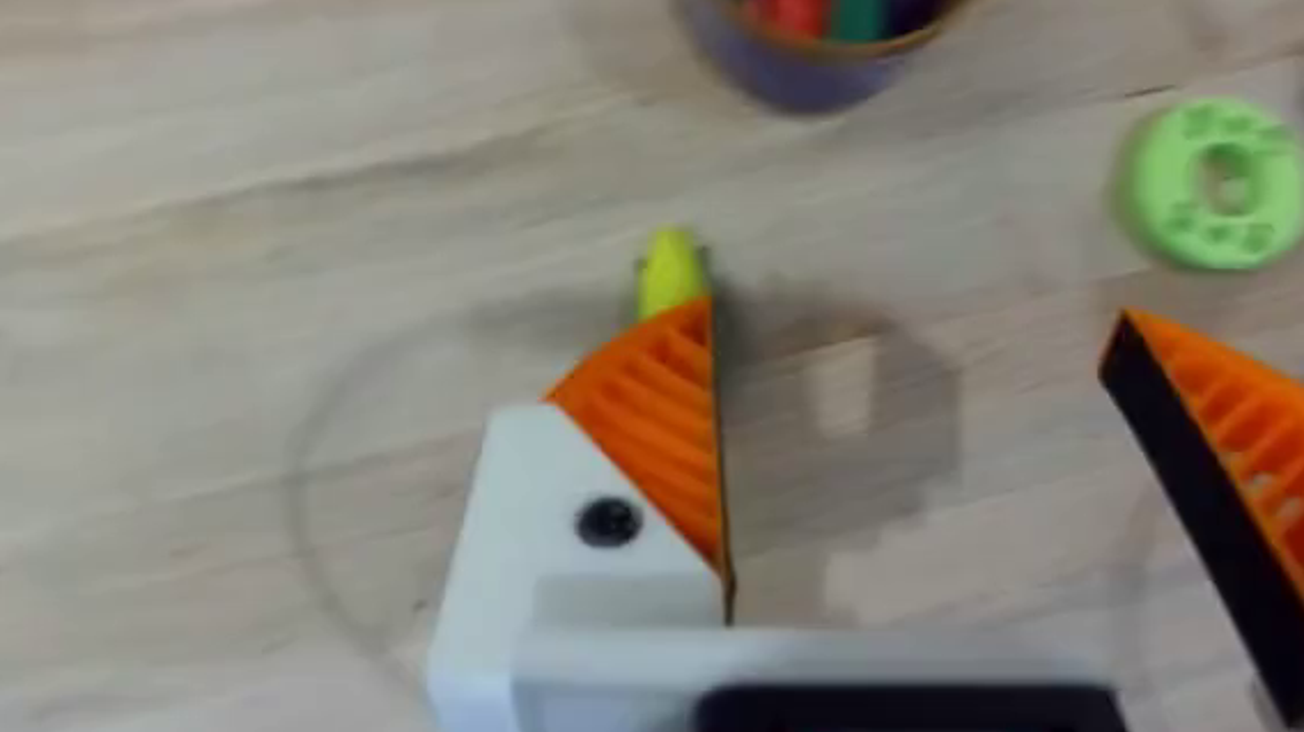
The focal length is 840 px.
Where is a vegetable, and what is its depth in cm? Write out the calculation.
Location: (671, 276)
Edges: (637, 274), (708, 274)
Apparent span = 708 - 637 = 71 px
Physical span ~ 3.5 cm
Depth = focal length * physical span / apparent span = 840 * 3.5 / 71 = 41.4 cm
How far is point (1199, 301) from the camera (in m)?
0.441
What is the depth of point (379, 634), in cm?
38.8
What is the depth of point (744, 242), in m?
0.429
